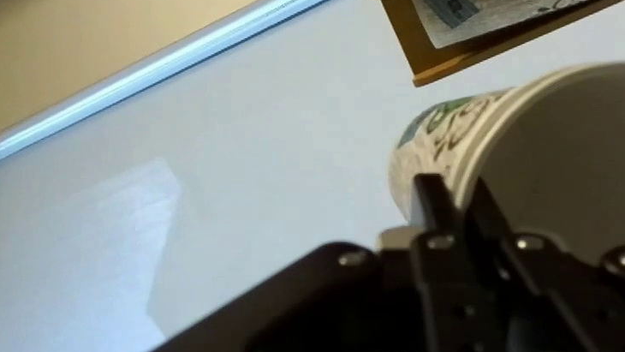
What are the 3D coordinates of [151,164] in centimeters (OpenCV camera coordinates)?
(-34.8, -2.7, 137.7)

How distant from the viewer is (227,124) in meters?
1.323

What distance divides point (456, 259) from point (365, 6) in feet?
3.969

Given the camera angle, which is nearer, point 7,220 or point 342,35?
point 342,35

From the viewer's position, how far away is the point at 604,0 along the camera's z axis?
390 millimetres

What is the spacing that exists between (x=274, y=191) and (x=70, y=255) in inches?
19.65

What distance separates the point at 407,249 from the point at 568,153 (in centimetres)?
9.8

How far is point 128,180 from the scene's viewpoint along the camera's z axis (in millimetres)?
1391

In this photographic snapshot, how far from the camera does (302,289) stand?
0.111 m

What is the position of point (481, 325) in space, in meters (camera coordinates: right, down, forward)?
(0.026, 0.022, 0.095)

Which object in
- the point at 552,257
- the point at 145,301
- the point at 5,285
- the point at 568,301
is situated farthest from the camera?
the point at 5,285

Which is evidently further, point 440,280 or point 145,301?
point 145,301

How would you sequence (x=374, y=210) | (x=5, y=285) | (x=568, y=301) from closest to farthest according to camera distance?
(x=568, y=301)
(x=374, y=210)
(x=5, y=285)

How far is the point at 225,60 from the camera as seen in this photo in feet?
4.573

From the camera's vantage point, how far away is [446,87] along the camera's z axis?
112.9cm

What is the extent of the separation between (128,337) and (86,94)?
0.588 metres

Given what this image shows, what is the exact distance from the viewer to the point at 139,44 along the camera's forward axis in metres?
1.482

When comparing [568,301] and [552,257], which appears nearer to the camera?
[568,301]

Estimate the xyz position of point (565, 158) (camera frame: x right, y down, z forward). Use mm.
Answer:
(84, -6, 205)

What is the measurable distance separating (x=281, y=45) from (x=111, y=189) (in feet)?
1.611

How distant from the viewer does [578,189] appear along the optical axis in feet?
0.686

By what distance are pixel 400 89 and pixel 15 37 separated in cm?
111.7

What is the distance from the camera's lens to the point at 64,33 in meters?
1.611
